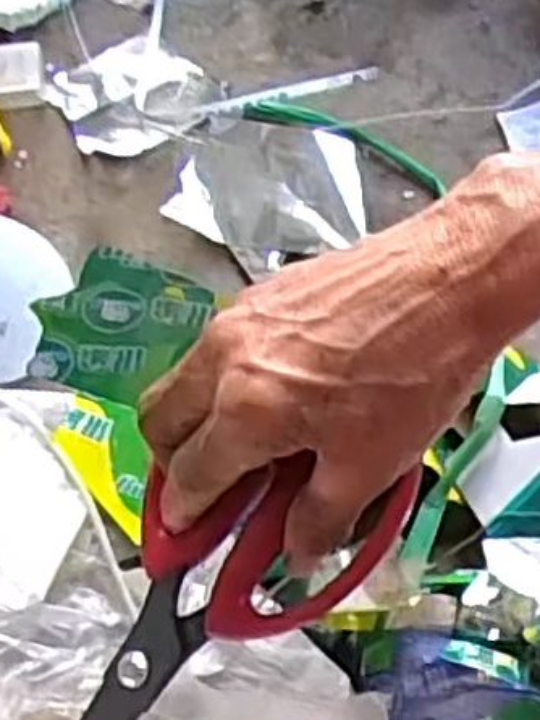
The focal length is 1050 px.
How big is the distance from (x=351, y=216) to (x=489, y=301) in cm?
28.6

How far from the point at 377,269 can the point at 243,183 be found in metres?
0.283

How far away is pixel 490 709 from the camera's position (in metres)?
0.384

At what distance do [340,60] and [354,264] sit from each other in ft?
1.164

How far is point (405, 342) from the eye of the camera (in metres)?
0.302

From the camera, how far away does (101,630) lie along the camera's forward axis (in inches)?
18.40

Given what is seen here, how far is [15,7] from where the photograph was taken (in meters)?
0.655

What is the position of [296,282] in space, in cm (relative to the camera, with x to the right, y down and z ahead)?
(0.9, -2.3, 32.7)

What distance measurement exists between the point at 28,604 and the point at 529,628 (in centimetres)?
21.3

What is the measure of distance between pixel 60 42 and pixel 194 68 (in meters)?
0.085

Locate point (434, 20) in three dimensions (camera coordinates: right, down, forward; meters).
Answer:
(0.100, -0.203, 0.651)

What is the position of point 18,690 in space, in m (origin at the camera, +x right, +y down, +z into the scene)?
(-0.104, 0.137, 0.437)

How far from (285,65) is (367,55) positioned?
49mm

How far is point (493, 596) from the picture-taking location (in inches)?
16.68

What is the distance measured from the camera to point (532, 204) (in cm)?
29.7

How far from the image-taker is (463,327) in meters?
0.301

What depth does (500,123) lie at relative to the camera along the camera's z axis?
2.011 feet

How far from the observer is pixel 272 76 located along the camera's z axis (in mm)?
634
